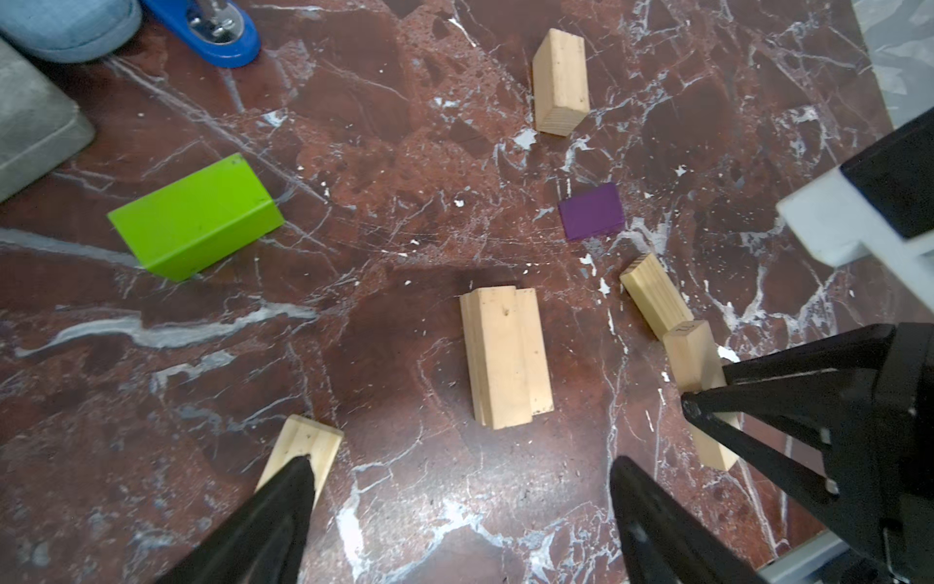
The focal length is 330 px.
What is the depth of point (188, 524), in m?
0.16
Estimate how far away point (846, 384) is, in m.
0.12
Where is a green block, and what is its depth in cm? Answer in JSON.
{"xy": [192, 222], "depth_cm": 15.5}
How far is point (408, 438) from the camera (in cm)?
19.6
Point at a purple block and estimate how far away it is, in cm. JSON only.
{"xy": [591, 213], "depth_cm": 24.3}
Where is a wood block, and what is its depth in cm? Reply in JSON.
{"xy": [559, 63], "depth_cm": 23.9}
